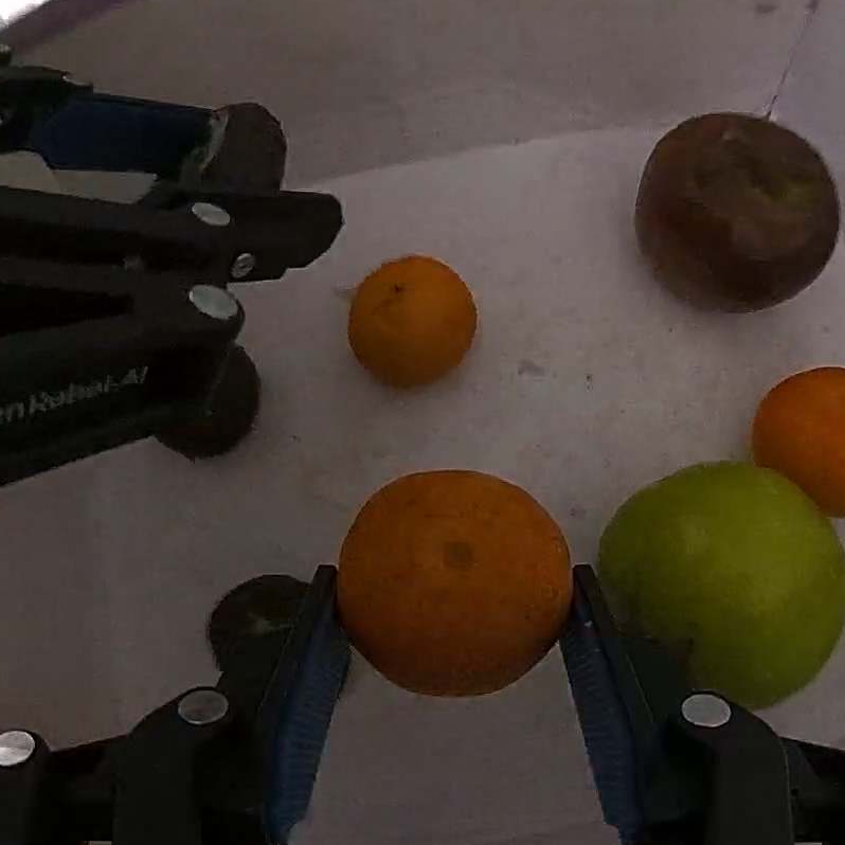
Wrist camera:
Query: Which would survive longer if the image were gradually cropped from the right: the small orange fruit located at column 451, row 565 or the large round green fruit located at column 722, row 561?
Result: The small orange fruit
Query: Which direction, as seen by the camera, would carry the small orange fruit located at column 451, row 565 away from the large round green fruit located at column 722, row 561 rather than toward it: left or right?
Result: Left
